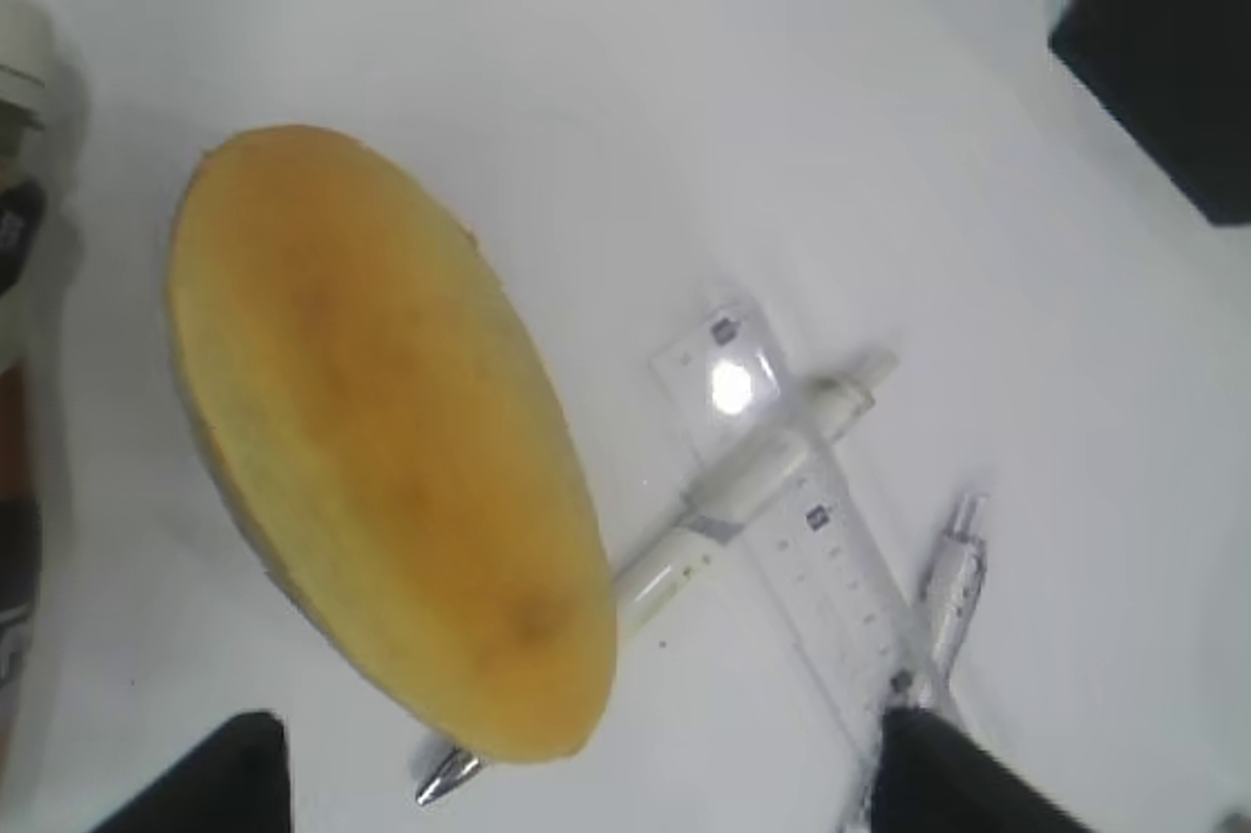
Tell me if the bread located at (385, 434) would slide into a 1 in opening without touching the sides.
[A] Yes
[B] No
[B] No

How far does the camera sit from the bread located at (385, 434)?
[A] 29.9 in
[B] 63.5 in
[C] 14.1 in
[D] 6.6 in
[D] 6.6 in

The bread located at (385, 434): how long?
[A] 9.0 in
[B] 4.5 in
[B] 4.5 in

